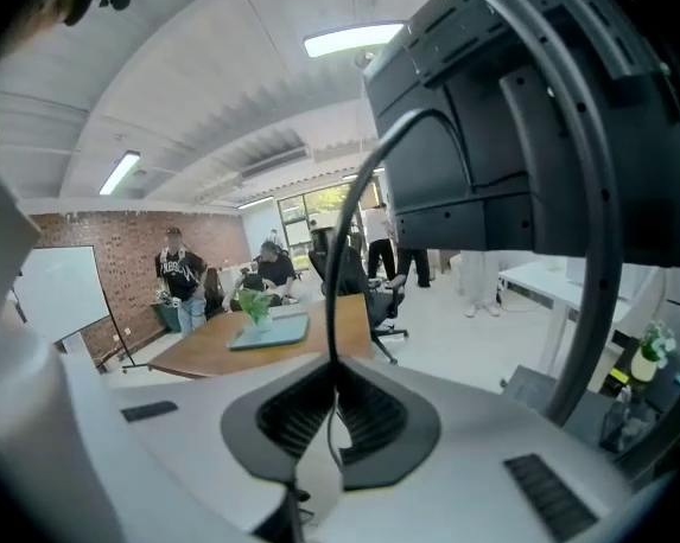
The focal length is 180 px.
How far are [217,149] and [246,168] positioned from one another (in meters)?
0.919

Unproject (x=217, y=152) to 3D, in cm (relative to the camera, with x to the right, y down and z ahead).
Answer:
(-184.0, -177.3, 201.2)

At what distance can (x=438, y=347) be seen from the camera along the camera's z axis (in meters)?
1.365

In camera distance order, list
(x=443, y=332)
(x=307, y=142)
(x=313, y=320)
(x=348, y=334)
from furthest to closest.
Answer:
(x=307, y=142), (x=443, y=332), (x=313, y=320), (x=348, y=334)

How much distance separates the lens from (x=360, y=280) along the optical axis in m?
1.152

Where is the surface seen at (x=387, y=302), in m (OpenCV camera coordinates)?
(0.384, 0.257, 1.412)

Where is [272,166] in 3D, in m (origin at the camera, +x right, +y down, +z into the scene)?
(-1.252, -1.936, 2.847)

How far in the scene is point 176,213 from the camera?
2.876 m

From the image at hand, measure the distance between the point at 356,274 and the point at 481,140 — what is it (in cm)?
95.7

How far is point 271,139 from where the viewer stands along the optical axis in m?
2.310

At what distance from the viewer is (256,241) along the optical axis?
4396mm

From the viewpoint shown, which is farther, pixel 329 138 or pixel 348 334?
pixel 329 138

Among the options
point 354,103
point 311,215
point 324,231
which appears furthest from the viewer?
point 311,215

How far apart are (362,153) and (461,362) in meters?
3.830

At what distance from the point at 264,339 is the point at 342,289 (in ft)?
2.323

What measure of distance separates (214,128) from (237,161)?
100.5 cm

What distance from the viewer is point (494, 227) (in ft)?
0.887

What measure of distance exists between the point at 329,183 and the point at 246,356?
421.1 centimetres

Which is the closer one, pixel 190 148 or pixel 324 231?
pixel 324 231

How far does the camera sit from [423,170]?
1.288 feet

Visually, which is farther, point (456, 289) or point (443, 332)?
point (456, 289)

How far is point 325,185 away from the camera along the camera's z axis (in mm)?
4006

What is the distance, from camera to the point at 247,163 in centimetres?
278.7
